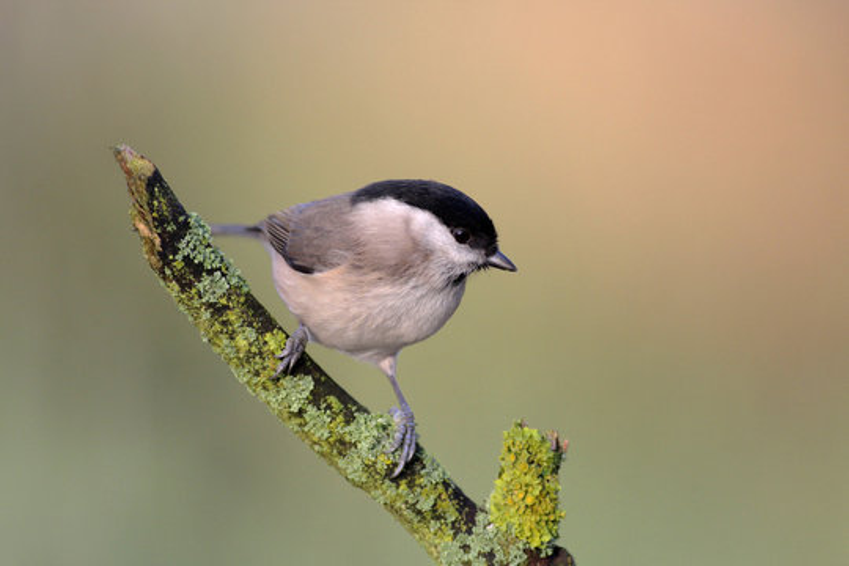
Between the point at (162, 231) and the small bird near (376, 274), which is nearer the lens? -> The point at (162, 231).
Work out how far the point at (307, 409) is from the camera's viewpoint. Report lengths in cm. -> Approximately 28.0 centimeters.
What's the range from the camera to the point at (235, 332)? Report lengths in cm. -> Approximately 27.9 centimeters.
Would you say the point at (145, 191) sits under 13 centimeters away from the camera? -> No.
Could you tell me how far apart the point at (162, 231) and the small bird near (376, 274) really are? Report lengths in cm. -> Approximately 6.6 centimeters.
